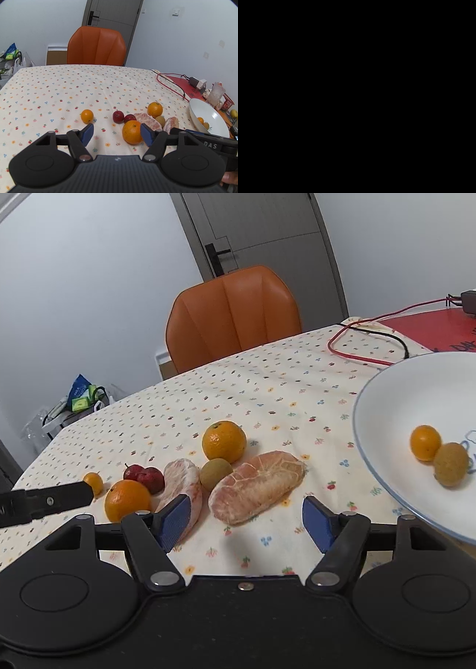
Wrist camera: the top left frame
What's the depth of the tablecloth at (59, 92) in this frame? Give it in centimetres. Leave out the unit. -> 26.3
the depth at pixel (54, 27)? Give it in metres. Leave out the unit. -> 1.203
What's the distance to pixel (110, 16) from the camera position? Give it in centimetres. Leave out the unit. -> 139.9
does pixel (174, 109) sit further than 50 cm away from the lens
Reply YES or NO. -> NO.
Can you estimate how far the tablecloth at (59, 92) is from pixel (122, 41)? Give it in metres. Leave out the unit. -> 0.780
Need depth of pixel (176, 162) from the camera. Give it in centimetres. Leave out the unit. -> 5.0
